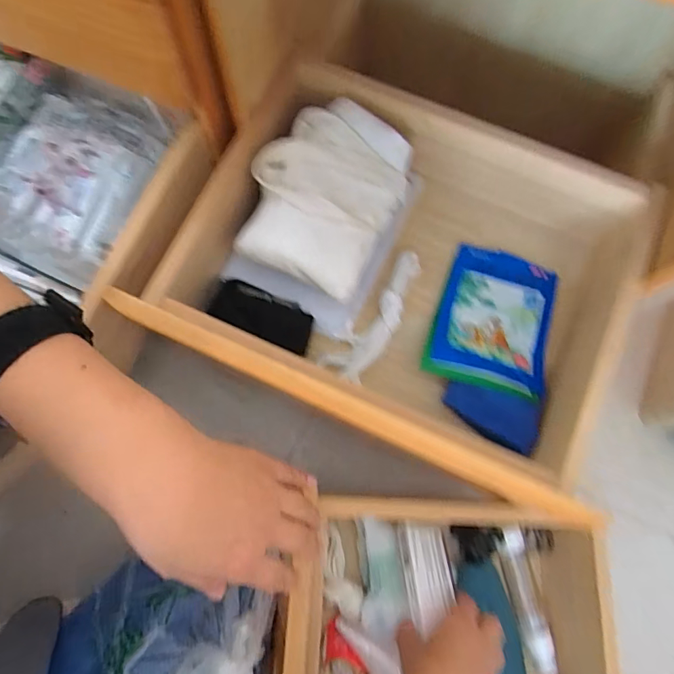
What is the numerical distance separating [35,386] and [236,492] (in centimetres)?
11.5

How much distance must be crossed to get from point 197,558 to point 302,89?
1.389 ft

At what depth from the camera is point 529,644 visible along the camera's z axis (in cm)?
46.8

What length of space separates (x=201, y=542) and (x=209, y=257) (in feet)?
0.95

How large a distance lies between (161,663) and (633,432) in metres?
0.60

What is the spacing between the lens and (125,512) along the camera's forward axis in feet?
0.69

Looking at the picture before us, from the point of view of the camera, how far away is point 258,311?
469mm

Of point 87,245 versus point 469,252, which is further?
point 469,252

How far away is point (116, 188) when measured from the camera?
462mm

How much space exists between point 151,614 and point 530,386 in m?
0.39

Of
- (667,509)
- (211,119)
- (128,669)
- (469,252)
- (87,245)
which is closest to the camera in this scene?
(128,669)

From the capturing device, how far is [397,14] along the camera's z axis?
2.047 ft

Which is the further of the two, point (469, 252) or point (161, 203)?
point (469, 252)

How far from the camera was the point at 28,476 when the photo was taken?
21.21 inches

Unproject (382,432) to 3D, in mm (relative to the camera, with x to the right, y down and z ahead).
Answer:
(33, 70, 329)

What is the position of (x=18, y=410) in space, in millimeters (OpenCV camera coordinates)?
(-144, 33, 203)

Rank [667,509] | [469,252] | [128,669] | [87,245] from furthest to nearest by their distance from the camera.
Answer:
[667,509] > [469,252] > [87,245] > [128,669]

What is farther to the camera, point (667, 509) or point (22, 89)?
point (667, 509)

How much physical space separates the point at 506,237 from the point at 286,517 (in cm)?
38.3

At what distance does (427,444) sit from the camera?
0.33 metres

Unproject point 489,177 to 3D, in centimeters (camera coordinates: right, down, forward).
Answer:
(15.9, -16.6, 46.8)

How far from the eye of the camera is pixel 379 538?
0.46m

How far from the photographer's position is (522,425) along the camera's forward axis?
0.41m
